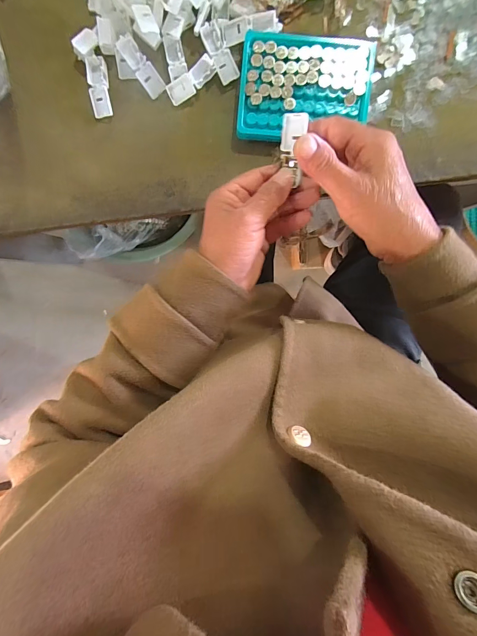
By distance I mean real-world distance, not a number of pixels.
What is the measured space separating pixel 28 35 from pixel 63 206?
0.173 m

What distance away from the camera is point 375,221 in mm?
233

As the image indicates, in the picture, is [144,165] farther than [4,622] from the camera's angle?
Yes

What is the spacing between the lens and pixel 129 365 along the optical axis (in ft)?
0.847

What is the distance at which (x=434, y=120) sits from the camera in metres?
0.328

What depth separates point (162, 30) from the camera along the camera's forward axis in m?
0.307

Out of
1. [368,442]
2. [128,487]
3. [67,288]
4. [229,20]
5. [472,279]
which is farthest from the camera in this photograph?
[67,288]

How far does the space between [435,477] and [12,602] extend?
204 mm

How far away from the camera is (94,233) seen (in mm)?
880

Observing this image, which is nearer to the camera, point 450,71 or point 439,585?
point 439,585

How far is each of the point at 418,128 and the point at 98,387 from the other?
411mm

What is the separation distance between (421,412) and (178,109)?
1.177ft

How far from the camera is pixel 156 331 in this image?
254 millimetres

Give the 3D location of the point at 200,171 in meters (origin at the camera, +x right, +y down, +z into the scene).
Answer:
(-0.042, -0.161, 0.340)

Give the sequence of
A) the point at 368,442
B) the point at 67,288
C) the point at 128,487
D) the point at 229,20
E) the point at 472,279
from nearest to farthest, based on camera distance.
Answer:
1. the point at 128,487
2. the point at 368,442
3. the point at 472,279
4. the point at 229,20
5. the point at 67,288

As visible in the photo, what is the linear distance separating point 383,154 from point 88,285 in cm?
105.1

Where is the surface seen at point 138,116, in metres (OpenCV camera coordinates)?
(-0.107, -0.215, 0.331)

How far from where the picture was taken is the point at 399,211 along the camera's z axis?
0.737 feet

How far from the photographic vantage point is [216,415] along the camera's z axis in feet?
0.648

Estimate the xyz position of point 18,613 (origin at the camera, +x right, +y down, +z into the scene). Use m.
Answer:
(-0.086, 0.116, 0.122)

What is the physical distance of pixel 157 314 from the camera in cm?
25.4

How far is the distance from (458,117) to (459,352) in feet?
0.839

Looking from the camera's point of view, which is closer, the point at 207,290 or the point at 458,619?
the point at 458,619
